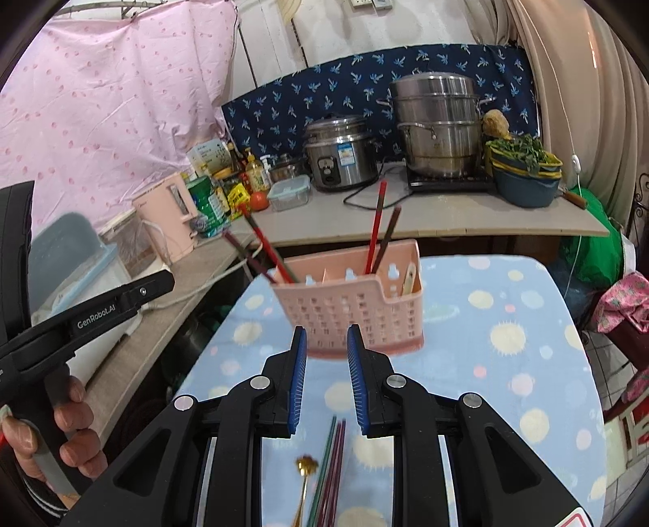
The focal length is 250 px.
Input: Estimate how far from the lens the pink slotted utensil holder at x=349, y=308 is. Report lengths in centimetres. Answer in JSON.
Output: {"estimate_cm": 30.3}
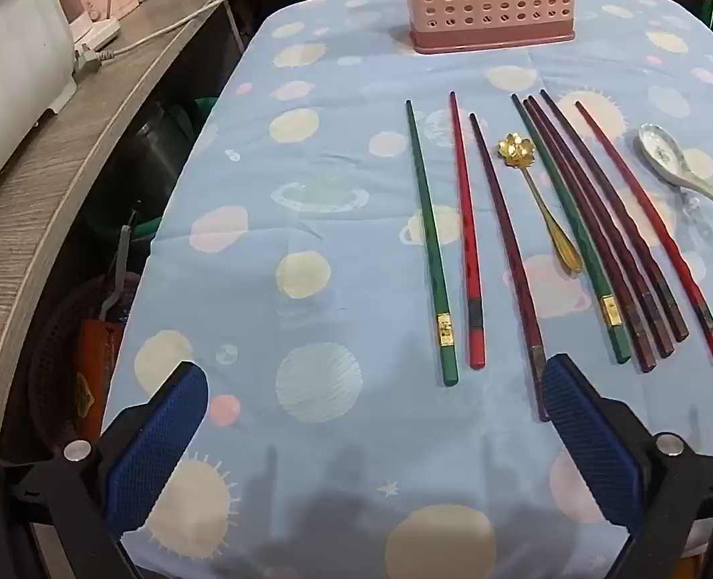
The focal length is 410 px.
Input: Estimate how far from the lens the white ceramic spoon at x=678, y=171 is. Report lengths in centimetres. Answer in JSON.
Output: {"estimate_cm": 23.3}
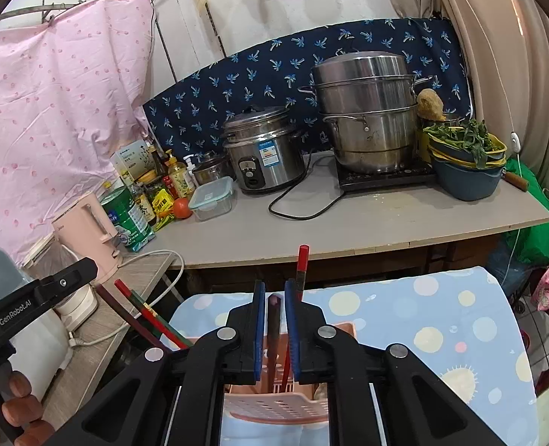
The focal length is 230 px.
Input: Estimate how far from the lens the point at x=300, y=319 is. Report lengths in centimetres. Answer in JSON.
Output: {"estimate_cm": 8.7}
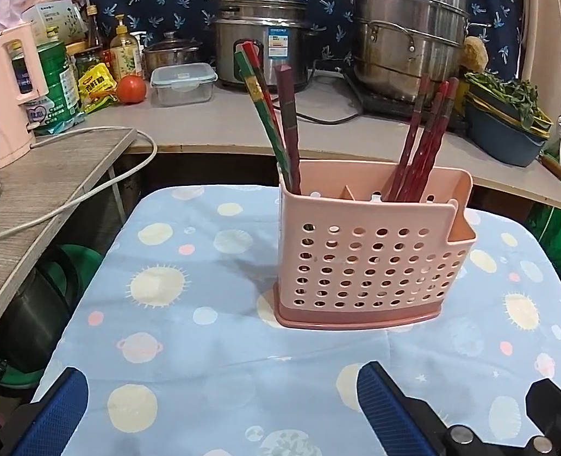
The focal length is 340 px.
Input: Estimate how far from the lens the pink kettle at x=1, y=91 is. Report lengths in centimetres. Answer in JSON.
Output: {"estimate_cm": 38.7}
